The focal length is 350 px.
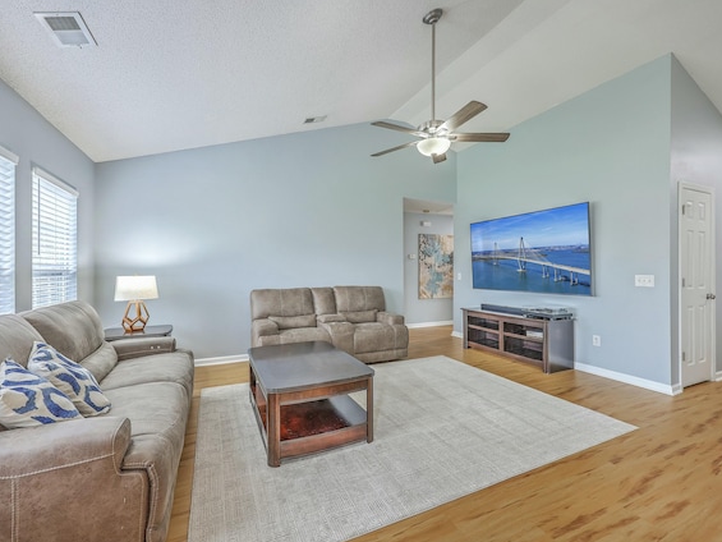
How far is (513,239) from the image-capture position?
482 cm

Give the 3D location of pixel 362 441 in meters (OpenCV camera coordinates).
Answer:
(0.01, 1.16, 2.39)

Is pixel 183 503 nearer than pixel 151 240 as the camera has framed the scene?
Yes

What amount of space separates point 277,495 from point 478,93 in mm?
4730

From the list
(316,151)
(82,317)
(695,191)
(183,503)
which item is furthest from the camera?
(316,151)

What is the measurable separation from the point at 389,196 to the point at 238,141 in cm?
230

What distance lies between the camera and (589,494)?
71.9 inches

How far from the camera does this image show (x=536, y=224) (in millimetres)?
4465

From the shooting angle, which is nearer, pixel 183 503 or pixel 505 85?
pixel 183 503

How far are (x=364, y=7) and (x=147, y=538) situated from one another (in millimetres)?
3199

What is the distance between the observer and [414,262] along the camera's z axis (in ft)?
23.6

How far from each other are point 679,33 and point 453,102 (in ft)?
7.62

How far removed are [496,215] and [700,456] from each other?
12.1ft

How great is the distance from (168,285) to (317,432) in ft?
10.0

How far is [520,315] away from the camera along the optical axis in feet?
14.2

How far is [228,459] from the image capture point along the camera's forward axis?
2.24 metres

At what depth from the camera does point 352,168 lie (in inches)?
208

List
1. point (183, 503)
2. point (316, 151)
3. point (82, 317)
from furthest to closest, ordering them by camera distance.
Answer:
point (316, 151), point (82, 317), point (183, 503)

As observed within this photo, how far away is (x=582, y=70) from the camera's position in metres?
3.68

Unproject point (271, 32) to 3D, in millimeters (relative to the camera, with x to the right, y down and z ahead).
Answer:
(-617, -1657, 2463)

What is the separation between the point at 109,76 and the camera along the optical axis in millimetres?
2489

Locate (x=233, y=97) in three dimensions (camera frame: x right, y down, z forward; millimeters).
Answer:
(-1180, -1606, 3294)
